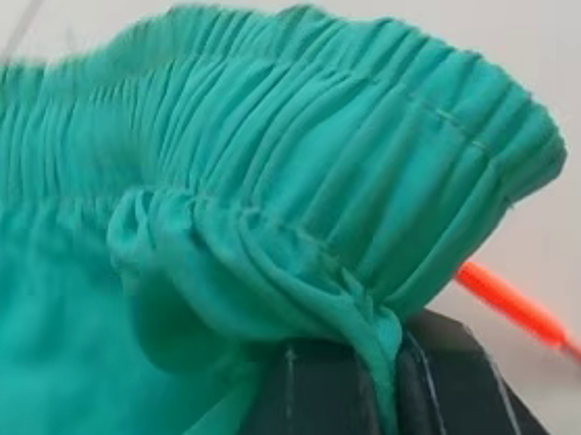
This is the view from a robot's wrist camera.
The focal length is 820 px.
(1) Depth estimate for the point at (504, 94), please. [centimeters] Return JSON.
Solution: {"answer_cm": 8.7}
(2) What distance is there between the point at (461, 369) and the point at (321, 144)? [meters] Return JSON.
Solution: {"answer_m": 0.028}
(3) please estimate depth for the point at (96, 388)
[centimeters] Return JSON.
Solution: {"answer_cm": 11.2}
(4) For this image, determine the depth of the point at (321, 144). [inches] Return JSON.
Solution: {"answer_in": 3.4}
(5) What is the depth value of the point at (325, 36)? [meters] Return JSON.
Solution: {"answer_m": 0.098}
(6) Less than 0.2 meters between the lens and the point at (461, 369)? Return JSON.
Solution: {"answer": true}
